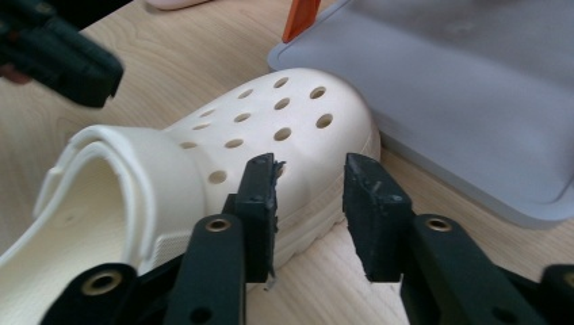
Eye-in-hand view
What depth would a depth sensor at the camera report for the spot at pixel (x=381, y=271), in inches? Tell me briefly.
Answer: Depth: 3.1 inches.
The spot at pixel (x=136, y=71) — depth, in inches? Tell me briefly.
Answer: I'd estimate 12.2 inches.
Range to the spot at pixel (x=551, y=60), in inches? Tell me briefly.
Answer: Roughly 8.4 inches.
